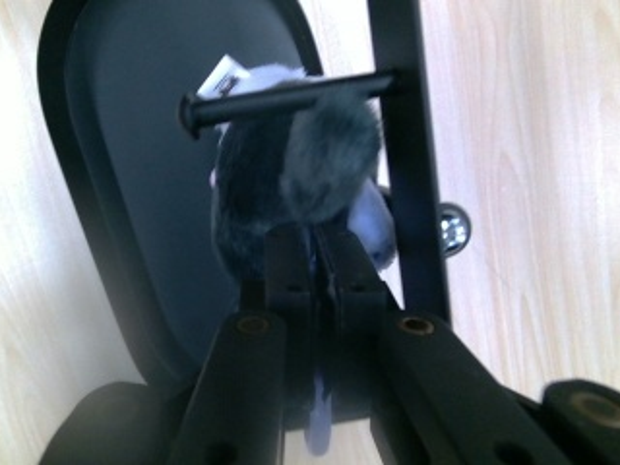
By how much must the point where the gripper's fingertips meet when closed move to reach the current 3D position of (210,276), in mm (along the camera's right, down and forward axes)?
(-64, 22, 159)

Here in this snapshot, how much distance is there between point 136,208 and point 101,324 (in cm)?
8.6

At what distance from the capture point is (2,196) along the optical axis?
24.8 centimetres

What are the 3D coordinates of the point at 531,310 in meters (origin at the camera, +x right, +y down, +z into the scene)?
(0.153, 0.054, 0.306)

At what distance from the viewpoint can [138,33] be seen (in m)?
0.24

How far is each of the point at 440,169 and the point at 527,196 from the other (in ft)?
0.20

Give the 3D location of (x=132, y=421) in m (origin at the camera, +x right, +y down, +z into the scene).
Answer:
(-0.023, 0.024, 0.052)

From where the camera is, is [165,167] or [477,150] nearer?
[165,167]

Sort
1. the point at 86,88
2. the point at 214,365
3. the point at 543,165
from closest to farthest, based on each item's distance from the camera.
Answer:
1. the point at 214,365
2. the point at 86,88
3. the point at 543,165

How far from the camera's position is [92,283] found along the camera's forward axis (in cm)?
26.7

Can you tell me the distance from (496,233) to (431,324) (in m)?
0.24

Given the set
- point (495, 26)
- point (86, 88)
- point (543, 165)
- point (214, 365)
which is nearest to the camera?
point (214, 365)

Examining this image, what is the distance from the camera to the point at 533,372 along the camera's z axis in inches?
12.55

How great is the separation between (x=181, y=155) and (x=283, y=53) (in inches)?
3.42

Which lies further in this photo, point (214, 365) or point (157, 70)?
point (157, 70)

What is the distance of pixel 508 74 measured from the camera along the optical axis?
10.64 inches

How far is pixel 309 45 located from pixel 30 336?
26.4 centimetres

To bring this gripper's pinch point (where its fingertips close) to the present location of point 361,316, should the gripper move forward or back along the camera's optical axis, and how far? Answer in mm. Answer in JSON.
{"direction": "back", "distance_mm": 36}

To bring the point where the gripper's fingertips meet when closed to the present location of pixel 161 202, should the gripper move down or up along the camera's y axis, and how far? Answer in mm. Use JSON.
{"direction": "up", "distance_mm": 25}

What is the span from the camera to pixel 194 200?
0.26 metres

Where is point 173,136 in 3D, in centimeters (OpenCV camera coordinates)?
(-8.4, -5.9, 25.1)

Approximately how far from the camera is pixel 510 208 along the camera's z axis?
289 millimetres

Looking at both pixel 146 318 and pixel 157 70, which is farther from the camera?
pixel 146 318

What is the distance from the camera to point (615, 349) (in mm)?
319

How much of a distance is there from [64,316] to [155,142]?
0.442 ft

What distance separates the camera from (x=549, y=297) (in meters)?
0.30

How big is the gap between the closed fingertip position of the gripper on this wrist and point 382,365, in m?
0.05
